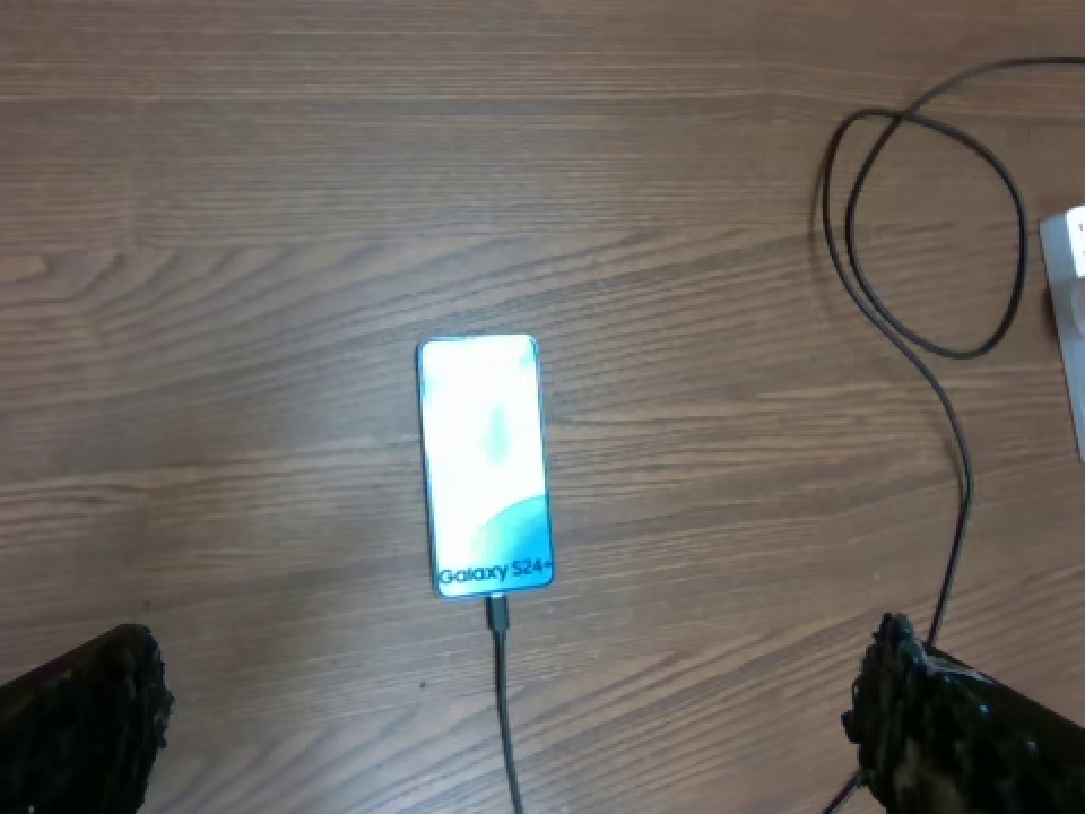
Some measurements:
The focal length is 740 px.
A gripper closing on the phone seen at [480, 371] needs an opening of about 0.073 m.
